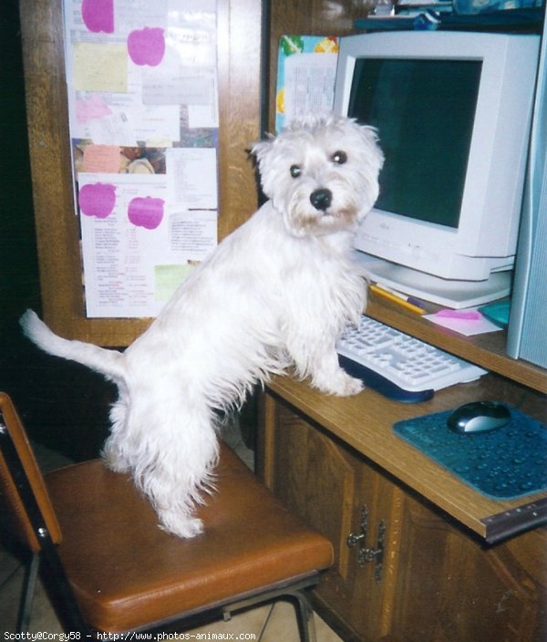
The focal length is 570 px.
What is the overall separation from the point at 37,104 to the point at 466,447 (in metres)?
1.38

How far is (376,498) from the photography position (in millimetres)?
1506

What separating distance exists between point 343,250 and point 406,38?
20.5 inches

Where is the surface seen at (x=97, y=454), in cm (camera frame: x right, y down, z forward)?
(-75, 57, 241)

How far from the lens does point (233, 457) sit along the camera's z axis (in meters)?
1.64

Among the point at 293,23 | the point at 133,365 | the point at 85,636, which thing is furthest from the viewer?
the point at 293,23

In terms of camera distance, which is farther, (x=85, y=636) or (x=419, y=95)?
(x=419, y=95)

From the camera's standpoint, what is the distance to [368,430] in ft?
3.95

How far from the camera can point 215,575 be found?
3.95 feet

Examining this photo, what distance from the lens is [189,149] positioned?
168 cm

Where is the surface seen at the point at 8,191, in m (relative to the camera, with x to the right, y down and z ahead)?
(-1.09, -0.53, 2.35)

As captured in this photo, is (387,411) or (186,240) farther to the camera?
(186,240)

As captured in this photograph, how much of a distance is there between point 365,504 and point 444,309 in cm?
58

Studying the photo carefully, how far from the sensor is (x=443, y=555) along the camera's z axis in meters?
1.36

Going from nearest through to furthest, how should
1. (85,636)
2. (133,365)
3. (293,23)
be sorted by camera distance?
(85,636) → (133,365) → (293,23)

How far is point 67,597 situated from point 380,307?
947mm

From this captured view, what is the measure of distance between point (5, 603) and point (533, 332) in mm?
1959

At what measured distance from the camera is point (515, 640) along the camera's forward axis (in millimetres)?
1197

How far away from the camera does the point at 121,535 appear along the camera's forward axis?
1.33 m

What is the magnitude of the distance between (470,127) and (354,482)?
0.96 m

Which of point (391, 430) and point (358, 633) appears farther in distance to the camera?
point (358, 633)

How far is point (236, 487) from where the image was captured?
4.91ft

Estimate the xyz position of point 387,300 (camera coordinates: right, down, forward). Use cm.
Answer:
(30, -5, 149)
